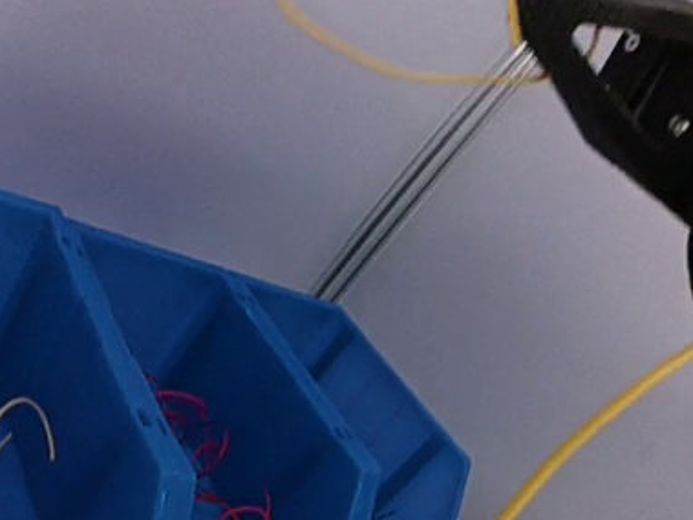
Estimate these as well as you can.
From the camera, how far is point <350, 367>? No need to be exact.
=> The depth of point <350, 367> is 0.56 metres.
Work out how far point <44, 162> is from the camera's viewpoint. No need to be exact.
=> In this image, the depth of point <44, 162> is roughly 0.44 metres.
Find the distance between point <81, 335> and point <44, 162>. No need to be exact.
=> The segment joining point <81, 335> and point <44, 162> has a length of 0.21 metres.
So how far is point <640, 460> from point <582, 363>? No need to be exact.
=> Point <582, 363> lies at a distance from point <640, 460> of about 0.13 metres.
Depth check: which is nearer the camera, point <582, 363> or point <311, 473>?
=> Between point <582, 363> and point <311, 473>, the one closer to the camera is point <311, 473>.
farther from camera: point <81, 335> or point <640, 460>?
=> Looking at point <81, 335> and point <640, 460>, the one further back is point <640, 460>.
